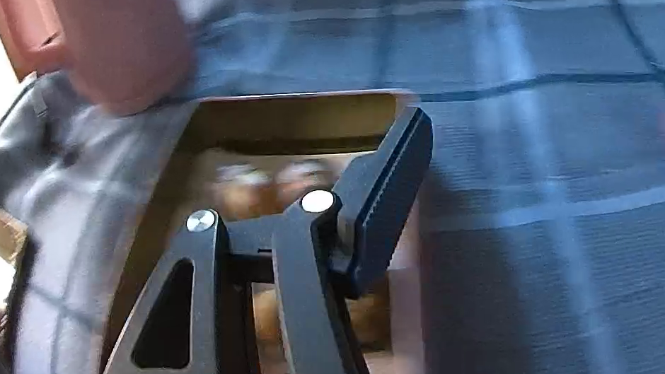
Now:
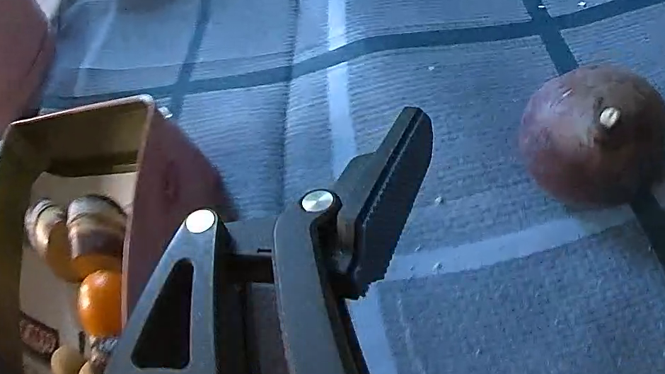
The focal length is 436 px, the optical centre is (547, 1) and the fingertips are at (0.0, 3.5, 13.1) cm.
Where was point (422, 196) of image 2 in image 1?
[592, 169]
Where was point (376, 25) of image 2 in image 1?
[544, 67]
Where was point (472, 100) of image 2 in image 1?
[622, 117]
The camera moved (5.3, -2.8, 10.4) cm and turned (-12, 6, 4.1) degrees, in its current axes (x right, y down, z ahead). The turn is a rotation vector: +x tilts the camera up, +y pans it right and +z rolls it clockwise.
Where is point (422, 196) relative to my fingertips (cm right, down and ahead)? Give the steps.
In image 1: (592, 169)
Lens distortion: too large to triangulate
Depth: about 14.3 cm
Right of the camera: about -4.5 cm
Down from the camera: about 7.1 cm
Offset = (right, down, depth) - fingertips = (-4.5, 7.1, 14.3) - (0.0, 3.5, 13.1) = (-4.5, 3.6, 1.2) cm
Between the fingers? no
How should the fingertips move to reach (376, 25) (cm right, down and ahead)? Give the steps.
In image 1: (544, 67)
Lens distortion: too large to triangulate
Depth: about 20.5 cm
Right of the camera: about -8.5 cm
Down from the camera: about 1.2 cm
Offset = (right, down, depth) - fingertips = (-8.5, 1.2, 20.5) - (0.0, 3.5, 13.1) = (-8.5, -2.3, 7.4) cm
Between the fingers? no
